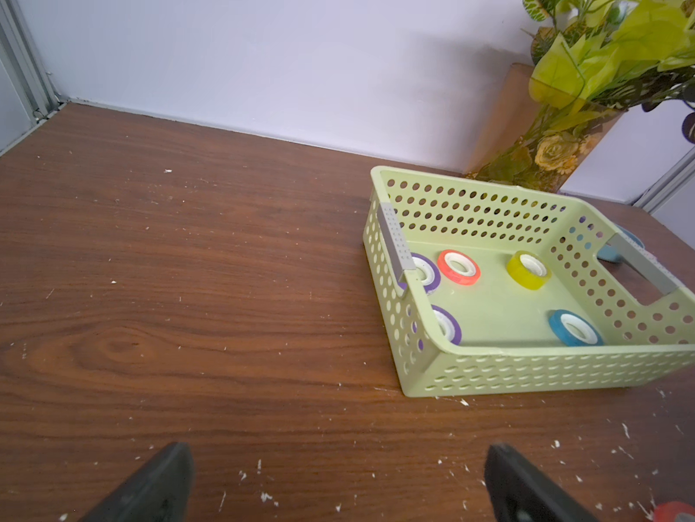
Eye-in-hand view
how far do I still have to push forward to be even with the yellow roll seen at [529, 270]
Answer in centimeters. That'd be 26.7 cm.
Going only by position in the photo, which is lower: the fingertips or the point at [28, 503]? The point at [28, 503] is lower in the photo.
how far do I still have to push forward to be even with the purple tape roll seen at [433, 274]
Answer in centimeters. That'd be 23.6 cm.
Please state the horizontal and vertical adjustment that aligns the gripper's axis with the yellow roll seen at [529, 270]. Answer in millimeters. The gripper should go 236 mm right and 69 mm down.
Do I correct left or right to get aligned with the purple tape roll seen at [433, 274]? Right for the purple tape roll seen at [433, 274].
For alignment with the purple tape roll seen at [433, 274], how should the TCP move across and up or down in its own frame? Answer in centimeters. It's 10.6 cm right and 5.9 cm down.
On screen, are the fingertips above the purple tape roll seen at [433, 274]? No.
